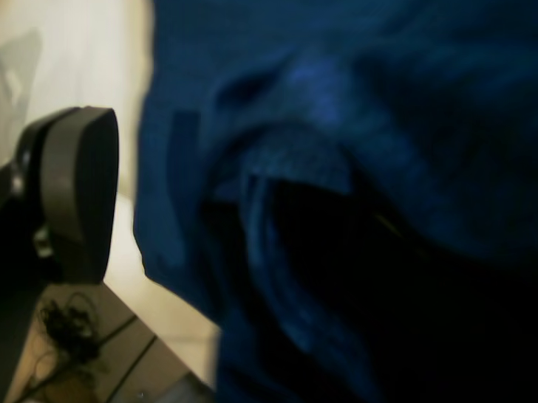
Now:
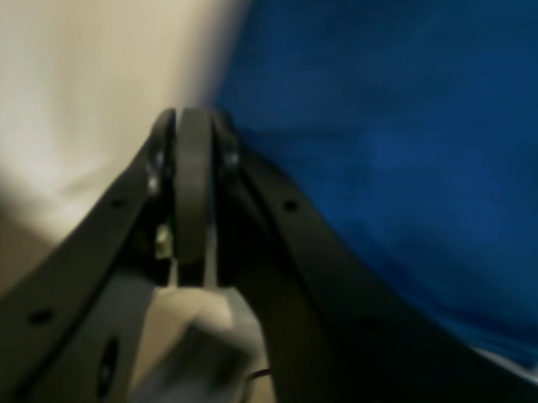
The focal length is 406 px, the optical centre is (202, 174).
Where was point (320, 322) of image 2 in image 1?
on the gripper
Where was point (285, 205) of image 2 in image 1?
on the gripper
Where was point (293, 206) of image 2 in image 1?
on the gripper
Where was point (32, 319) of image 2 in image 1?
on the gripper
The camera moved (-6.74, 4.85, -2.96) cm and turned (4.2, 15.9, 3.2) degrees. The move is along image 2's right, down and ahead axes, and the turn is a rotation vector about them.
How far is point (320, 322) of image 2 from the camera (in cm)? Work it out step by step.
Same point in image 1: it moves with the camera, so can't triangulate
Depth by eye ≈ 5.8 cm
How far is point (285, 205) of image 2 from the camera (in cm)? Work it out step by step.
Same point in image 1: it moves with the camera, so can't triangulate
Depth by eye ≈ 8.2 cm
